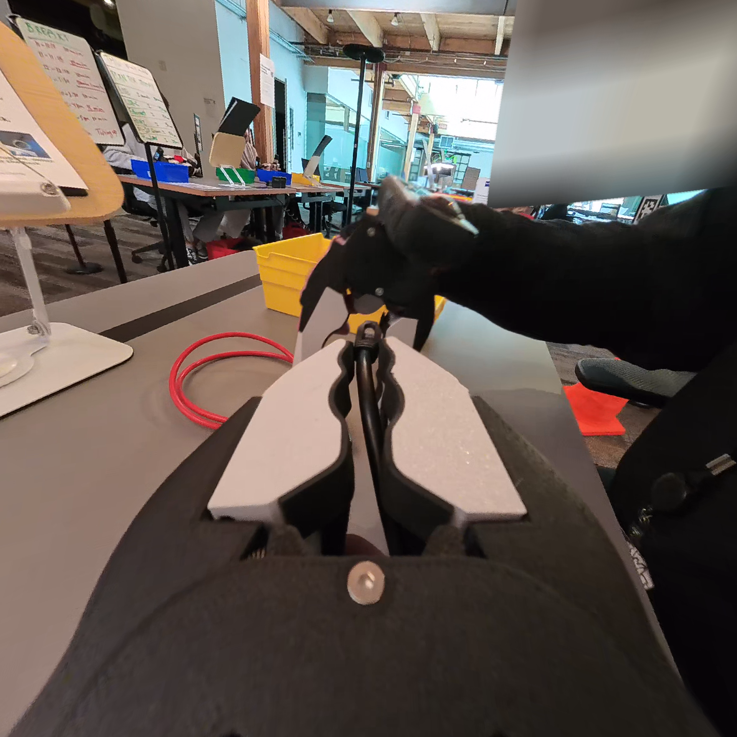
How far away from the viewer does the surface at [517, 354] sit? Approximately 51.0 centimeters.
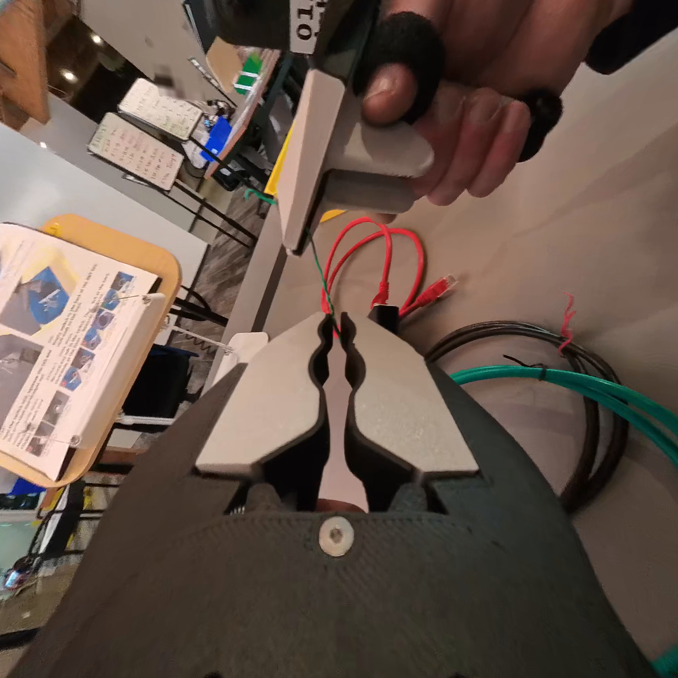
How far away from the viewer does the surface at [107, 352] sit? Approximately 36.9 centimeters.
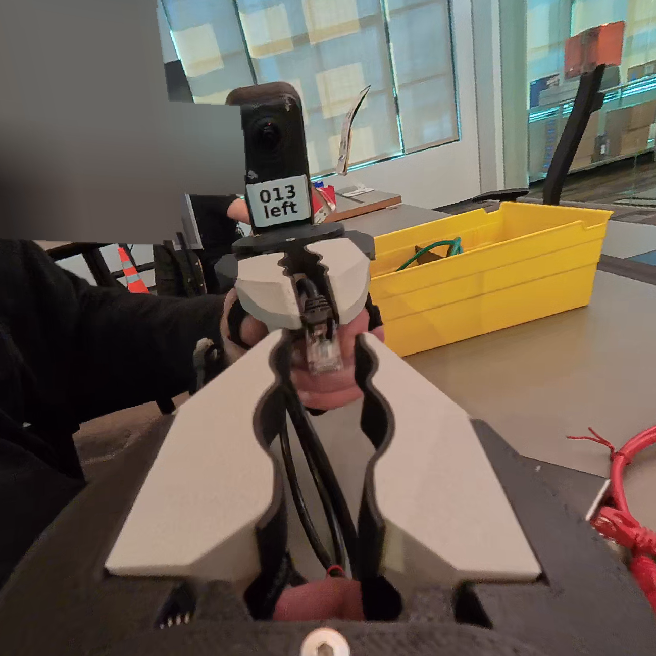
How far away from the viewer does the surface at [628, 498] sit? Approximately 23.2 centimeters.
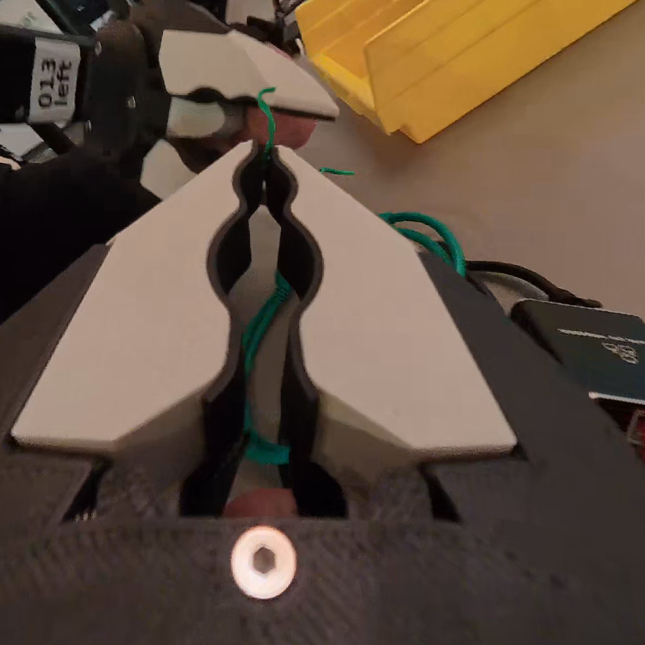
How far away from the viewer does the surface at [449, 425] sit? Approximately 7.3 centimeters.
